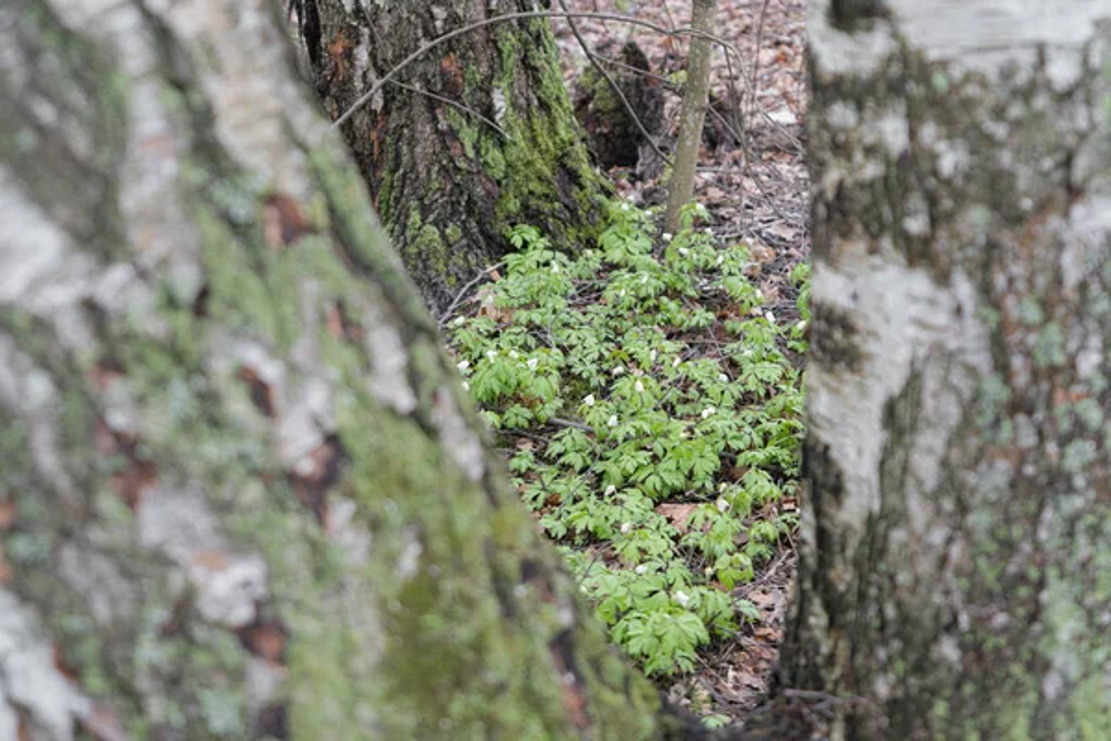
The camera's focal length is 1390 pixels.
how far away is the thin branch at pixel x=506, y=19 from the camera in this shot 2.67 m.
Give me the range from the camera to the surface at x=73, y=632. 1.39 m.
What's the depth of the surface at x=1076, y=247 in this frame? 1.50 m.
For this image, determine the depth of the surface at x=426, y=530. 1.46 m.
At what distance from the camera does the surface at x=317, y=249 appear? 1.43 m.
